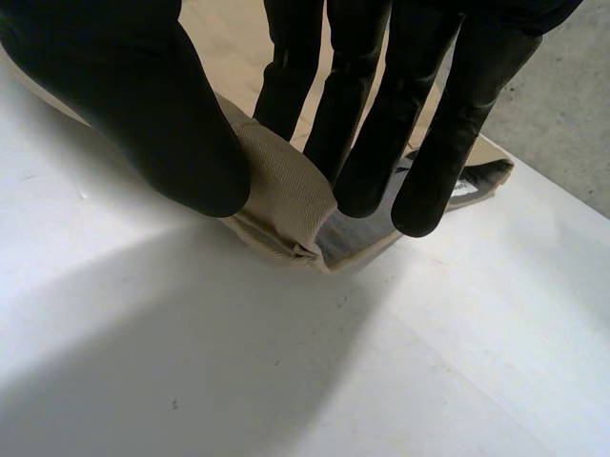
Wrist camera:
<question>Please estimate how far point 510,224 lies from point 414,379. In centimetres, please.</question>
<answer>About 24.0cm.</answer>
<question>Which lies at a shorter distance from the camera: point 104,201 or point 510,224?</question>
<answer>Point 104,201.</answer>
<question>Let me know the depth of point 116,189. In centimetres, please.</question>
<answer>About 15.7cm.</answer>
<question>How much more remote from the camera is point 607,219 than point 414,379, in centimetres?</question>
<answer>About 40.4cm.</answer>
<question>Tell me the distance between the camera and point 579,361. In centimetres, please.</question>
<answer>About 21.5cm.</answer>
<question>What distance separates point 44,168 from the camera, in centimetres?</question>
<answer>About 14.8cm.</answer>
<question>How far is point 104,201 away from point 579,361, in centimetres?</question>
<answer>About 26.3cm.</answer>
